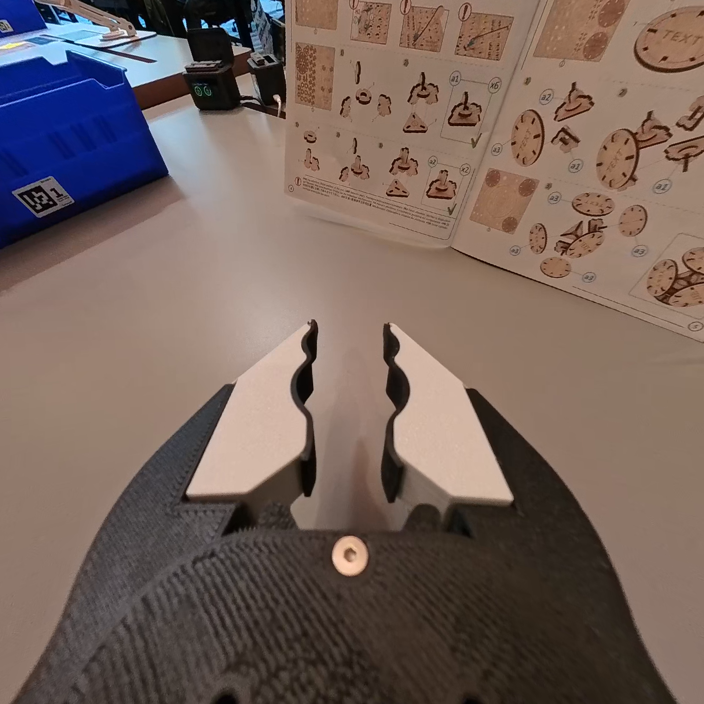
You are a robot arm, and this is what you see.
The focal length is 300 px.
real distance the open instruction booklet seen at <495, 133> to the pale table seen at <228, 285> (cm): 23.6
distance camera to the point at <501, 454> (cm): 7.2
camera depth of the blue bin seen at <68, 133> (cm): 30.3
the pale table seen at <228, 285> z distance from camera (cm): 25.9
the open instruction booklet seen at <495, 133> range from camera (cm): 20.7
